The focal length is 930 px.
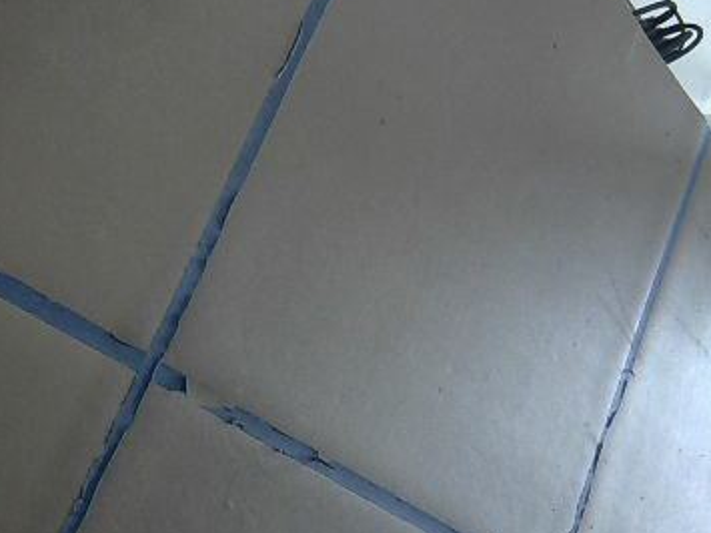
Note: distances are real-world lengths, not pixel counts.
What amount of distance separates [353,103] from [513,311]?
0.196 meters

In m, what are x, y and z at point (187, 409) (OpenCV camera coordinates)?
(-0.082, 0.070, 0.447)

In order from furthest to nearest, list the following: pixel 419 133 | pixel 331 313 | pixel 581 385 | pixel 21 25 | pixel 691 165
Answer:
pixel 691 165 > pixel 581 385 > pixel 419 133 > pixel 331 313 > pixel 21 25

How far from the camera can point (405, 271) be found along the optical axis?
0.554 m

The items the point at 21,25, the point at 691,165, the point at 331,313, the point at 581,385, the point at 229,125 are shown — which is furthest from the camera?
the point at 691,165

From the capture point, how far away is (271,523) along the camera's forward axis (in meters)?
0.490

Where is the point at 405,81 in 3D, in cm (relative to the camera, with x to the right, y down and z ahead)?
(2.8, -10.7, 54.5)

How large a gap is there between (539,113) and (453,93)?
90mm

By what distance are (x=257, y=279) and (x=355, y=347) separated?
0.273 feet

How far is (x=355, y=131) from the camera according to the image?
52.0cm

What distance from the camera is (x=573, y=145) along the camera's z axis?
671 mm

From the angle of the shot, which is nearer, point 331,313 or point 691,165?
point 331,313

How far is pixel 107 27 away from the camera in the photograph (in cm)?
40.5

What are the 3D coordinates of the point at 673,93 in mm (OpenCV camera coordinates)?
(248, -136, 764)

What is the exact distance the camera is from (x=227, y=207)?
459mm

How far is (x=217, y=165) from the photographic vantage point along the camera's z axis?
45.2cm

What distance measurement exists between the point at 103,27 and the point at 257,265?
14.1 cm

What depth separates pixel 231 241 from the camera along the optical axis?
46.2 centimetres

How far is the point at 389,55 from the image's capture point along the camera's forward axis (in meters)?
0.534

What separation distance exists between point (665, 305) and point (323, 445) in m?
0.376

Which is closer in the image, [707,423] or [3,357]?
[3,357]

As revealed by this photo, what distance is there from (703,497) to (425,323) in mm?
406

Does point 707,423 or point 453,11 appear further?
point 707,423
